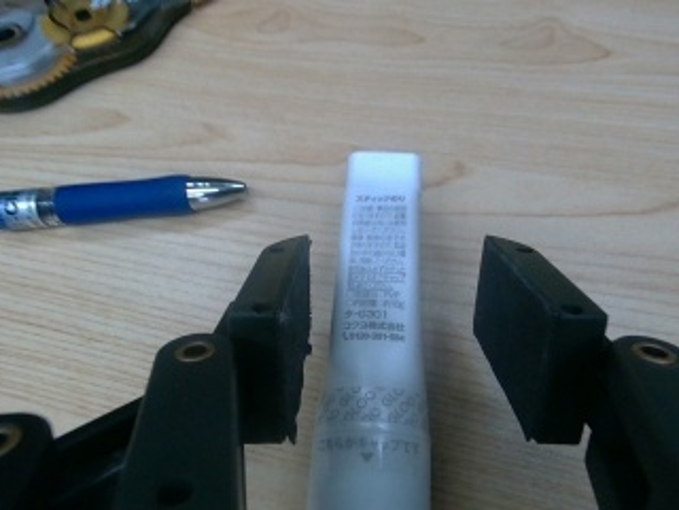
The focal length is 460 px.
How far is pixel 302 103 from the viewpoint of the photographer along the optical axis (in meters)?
0.160

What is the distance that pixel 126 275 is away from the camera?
13.3cm

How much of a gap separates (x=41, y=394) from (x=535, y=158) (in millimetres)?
154

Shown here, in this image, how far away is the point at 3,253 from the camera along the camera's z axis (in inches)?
5.46

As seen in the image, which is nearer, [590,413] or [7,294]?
[590,413]

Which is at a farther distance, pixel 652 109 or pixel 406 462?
pixel 652 109

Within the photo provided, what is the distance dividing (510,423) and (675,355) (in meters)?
0.051

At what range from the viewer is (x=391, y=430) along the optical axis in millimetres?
87

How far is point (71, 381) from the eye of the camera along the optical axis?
11.9cm

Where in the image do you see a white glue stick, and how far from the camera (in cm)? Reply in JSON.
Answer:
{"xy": [380, 319], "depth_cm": 9.8}

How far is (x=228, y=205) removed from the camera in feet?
0.466

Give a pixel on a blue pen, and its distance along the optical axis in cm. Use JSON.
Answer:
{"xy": [60, 202], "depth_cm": 13.4}

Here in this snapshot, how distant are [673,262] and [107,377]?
0.154m

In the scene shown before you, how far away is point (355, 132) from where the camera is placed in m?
0.152

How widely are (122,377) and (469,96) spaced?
13.7 centimetres

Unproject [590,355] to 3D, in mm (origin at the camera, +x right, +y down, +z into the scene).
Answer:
(38, 15, 69)

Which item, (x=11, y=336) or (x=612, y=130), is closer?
(x=11, y=336)

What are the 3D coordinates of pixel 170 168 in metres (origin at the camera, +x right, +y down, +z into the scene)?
(-0.054, -0.028, 0.150)

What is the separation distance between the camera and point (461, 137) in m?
0.149
